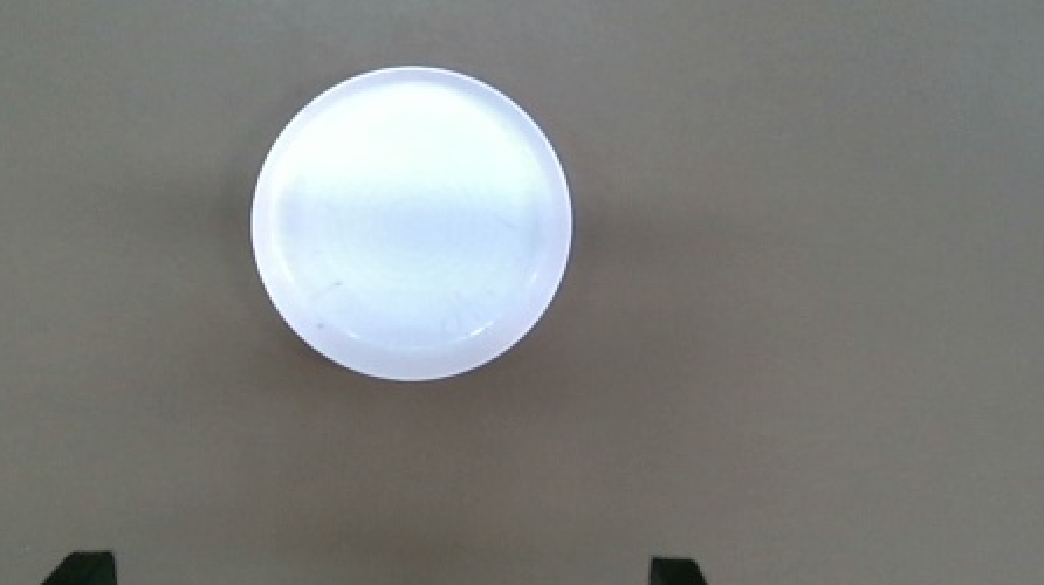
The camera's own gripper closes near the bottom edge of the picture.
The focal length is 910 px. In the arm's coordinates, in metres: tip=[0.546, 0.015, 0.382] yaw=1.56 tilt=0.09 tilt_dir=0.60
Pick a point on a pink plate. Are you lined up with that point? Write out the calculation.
Pink plate: at (408, 221)
Spot straight below the gripper: (393, 230)
Error right in the picture ~ 0.009 m
Error up in the picture ~ 0.005 m
Picture right, in the arm's axes = (cos(yaw), sin(yaw)) = (cos(1.56), sin(1.56)) = (0.011, 1.000)
Picture up, in the arm's axes = (-sin(yaw), cos(yaw)) = (-1.000, 0.011)
Move = error right * picture right + error up * picture up = 0.009 * (0.011, 1.000) + 0.005 * (-1.000, 0.011) = (-0.005, 0.009) m
Target = tip + move = (0.546, 0.015) + (-0.005, 0.009) = (0.541, 0.024) m
Length of the move = sqrt((-0.005)**2 + 0.009**2) = 0.010 m
Lined up (within 0.02 m)? 0.010 < 0.02, so yes
